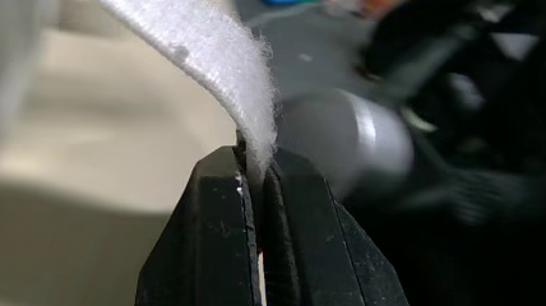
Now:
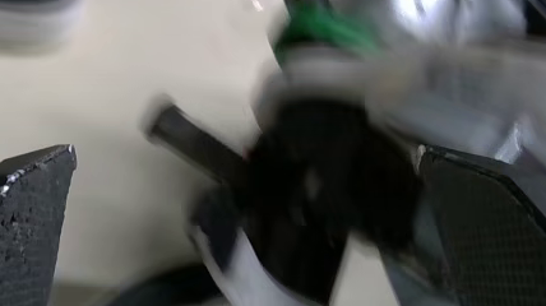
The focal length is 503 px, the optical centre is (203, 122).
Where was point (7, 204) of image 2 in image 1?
on the gripper
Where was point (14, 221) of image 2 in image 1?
on the gripper
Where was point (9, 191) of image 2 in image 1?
on the gripper
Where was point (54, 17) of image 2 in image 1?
out of view
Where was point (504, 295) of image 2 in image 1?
on the gripper
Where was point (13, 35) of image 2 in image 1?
out of view
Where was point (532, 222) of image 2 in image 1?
on the gripper
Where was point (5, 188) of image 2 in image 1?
on the gripper
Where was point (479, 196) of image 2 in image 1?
on the gripper
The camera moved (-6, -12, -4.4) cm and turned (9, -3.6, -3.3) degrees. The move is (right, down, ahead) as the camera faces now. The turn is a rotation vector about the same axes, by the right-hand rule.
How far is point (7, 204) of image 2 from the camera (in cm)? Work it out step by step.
In image 1: it moves with the camera, so can't triangulate
Estimated depth ≈ 7.1 cm
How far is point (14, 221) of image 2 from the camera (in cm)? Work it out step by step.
In image 1: it moves with the camera, so can't triangulate
Estimated depth ≈ 7.3 cm
